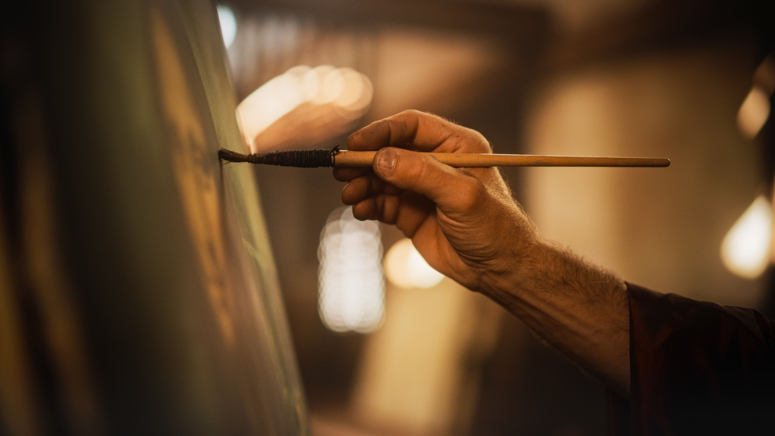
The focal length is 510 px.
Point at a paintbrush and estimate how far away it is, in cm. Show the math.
Location: (444, 158)
Opposite edges: (218, 154), (667, 160)
Apparent size = sqrt((667 - 218)**2 + (160 - 154)**2) = 449 px
Real size ~ 32.0 cm
Distance from the camera = focal length * real size / apparent size = 510 * 32.0 / 449 = 36.3 cm
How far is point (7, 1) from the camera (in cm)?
17.7
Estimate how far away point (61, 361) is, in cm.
18.0
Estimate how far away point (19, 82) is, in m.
0.176
